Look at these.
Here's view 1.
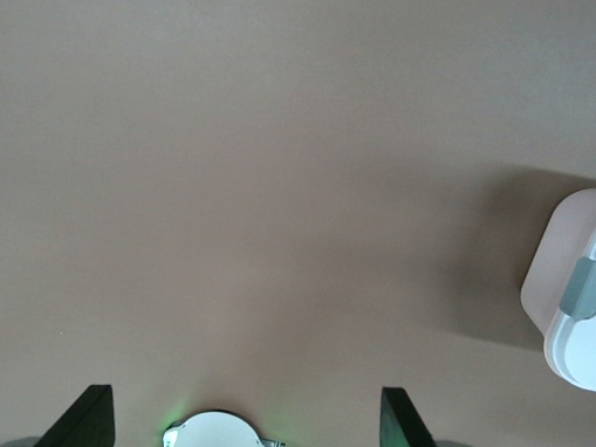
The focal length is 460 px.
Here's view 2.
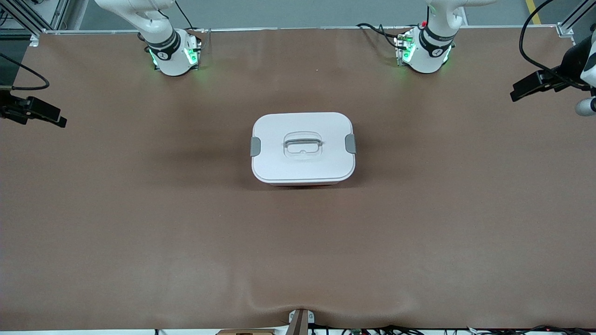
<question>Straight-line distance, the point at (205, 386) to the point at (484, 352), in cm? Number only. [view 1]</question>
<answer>43.6</answer>
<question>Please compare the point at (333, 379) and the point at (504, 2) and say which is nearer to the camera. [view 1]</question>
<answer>point at (504, 2)</answer>
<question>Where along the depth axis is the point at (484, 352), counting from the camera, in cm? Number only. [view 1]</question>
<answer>68.9</answer>
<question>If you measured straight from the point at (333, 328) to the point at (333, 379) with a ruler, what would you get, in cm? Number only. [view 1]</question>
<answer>9.2</answer>
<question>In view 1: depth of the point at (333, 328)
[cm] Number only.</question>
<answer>68.2</answer>
